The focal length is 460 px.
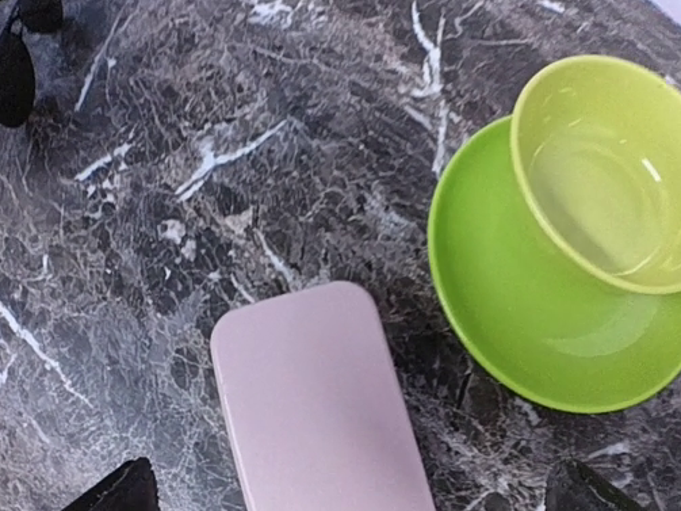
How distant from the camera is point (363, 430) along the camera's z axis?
0.534 ft

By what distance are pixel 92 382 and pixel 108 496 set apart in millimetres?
152

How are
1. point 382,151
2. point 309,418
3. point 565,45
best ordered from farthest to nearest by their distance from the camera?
point 565,45
point 382,151
point 309,418

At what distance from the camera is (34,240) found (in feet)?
0.759

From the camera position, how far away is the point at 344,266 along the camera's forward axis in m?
0.216

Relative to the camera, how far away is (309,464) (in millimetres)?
160

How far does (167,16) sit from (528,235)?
274 millimetres

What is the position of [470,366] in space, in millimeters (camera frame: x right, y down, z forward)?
(58, 49, 198)

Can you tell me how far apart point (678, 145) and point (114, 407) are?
0.995ft

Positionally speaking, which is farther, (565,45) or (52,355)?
(565,45)

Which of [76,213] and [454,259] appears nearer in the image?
[454,259]

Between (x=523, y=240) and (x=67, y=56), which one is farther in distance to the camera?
(x=67, y=56)

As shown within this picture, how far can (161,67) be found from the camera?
0.871 feet

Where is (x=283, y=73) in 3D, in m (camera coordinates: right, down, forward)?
(-0.033, -0.106, 0.256)

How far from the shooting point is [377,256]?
21.6 centimetres

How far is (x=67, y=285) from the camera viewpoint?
221 mm

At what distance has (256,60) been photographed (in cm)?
26.1

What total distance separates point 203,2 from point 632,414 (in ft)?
1.185

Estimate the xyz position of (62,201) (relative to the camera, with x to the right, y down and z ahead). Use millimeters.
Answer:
(-163, -32, 238)

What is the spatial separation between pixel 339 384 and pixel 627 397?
0.127 meters

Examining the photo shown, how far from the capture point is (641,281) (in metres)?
0.172

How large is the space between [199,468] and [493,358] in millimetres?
138

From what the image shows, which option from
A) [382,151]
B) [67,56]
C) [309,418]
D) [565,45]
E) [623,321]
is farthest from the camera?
[67,56]
